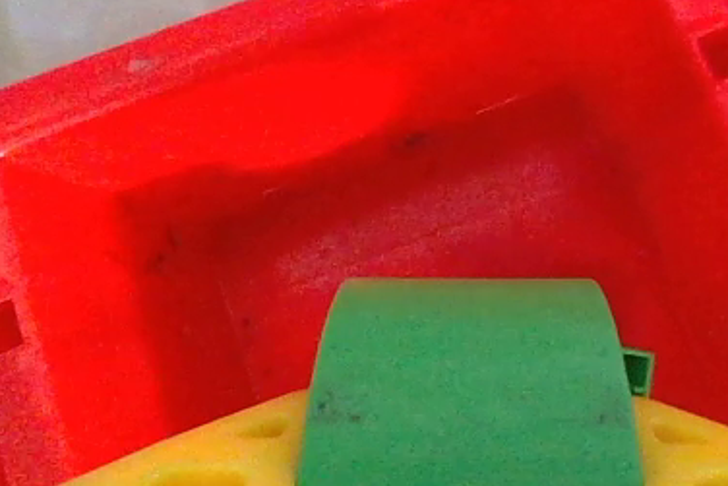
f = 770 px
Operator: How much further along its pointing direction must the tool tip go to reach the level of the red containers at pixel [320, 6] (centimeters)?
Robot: Around 4.4 cm to go.
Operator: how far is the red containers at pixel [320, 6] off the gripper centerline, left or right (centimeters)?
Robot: From here, 2.3 cm to the left.
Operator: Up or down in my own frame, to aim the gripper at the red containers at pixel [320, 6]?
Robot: The gripper should go up.
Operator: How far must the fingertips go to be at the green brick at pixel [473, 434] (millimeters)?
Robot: 25 mm.
